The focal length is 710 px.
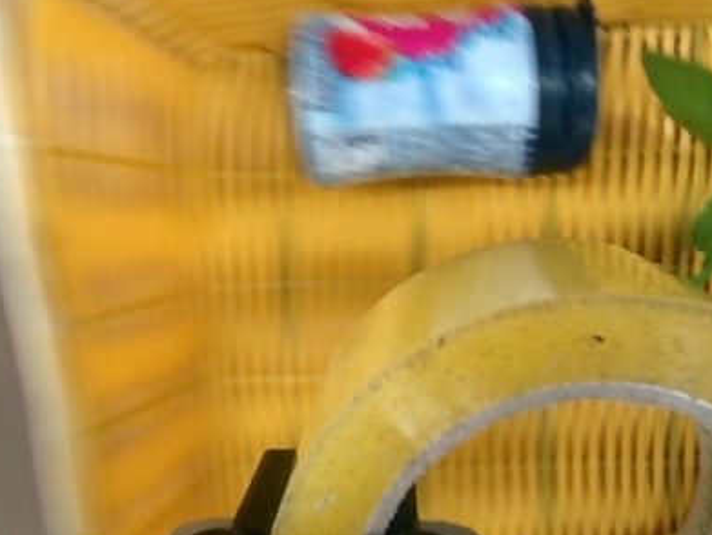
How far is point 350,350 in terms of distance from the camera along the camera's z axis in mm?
147

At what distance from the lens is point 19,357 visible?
0.873ft

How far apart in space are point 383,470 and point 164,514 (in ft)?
0.466

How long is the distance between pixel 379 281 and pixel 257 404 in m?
0.063

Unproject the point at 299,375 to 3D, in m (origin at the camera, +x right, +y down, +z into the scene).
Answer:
(-0.020, 0.038, 0.251)

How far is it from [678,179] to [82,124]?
0.596ft

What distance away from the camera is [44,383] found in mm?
198

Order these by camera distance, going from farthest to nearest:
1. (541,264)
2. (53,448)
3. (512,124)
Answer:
(53,448) → (512,124) → (541,264)

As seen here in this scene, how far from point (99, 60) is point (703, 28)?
0.182 metres

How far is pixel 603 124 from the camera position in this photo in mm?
221

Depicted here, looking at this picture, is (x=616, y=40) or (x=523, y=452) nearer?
(x=616, y=40)

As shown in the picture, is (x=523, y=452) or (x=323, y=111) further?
(x=523, y=452)

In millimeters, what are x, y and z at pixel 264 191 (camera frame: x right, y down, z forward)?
(-30, -26, 238)

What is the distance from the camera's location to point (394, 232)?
23.7 centimetres

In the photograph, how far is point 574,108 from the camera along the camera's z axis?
0.586ft

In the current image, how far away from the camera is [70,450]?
201 mm

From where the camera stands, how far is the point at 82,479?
20.5cm
